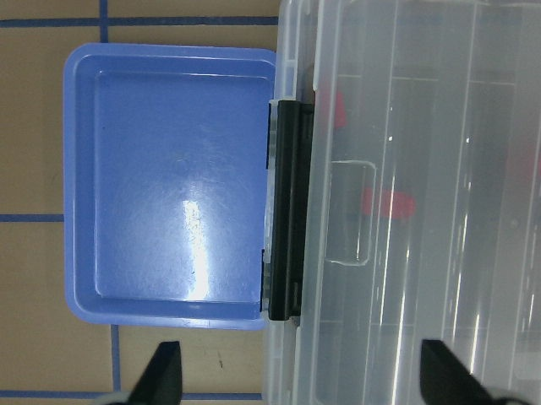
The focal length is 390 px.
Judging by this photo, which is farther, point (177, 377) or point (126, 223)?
point (126, 223)

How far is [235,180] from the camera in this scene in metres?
0.489

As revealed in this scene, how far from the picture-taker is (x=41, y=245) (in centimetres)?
50.0

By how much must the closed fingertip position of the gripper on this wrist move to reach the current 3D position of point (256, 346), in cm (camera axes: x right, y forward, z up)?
(-3.4, 34.6, -12.9)

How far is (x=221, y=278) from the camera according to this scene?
0.500 metres

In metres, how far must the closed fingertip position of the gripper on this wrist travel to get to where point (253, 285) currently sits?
0.344

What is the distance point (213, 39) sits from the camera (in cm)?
47.8

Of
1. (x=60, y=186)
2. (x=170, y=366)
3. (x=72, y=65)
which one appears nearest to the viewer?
(x=170, y=366)

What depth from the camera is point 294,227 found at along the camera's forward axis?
1.053ft

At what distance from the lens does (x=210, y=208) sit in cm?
49.2

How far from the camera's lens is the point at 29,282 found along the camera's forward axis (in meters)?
0.505

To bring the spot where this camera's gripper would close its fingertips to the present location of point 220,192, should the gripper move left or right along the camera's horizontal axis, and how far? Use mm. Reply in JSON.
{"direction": "left", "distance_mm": 79}

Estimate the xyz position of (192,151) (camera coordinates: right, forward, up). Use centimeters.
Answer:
(-10.2, 48.7, 6.3)

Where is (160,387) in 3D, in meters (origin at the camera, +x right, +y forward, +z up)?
(-0.034, 0.117, -0.056)

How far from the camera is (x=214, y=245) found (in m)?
0.496

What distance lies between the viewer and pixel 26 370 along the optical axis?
516 millimetres

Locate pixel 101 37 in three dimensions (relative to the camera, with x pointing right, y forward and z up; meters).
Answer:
(-0.212, 0.480, 0.203)

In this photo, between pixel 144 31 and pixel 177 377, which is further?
pixel 144 31

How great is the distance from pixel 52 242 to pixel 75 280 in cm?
6.4

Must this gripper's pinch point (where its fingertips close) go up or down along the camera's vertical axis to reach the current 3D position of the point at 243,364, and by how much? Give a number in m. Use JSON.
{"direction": "down", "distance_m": 0.154}

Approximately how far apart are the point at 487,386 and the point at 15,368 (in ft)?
1.854

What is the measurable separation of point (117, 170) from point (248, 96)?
0.188m

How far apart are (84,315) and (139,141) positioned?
0.226 metres

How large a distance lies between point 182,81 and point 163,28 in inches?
2.72

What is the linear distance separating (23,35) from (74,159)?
0.172 meters

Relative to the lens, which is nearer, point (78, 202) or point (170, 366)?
point (170, 366)

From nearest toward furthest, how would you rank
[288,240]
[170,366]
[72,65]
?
[170,366] → [288,240] → [72,65]
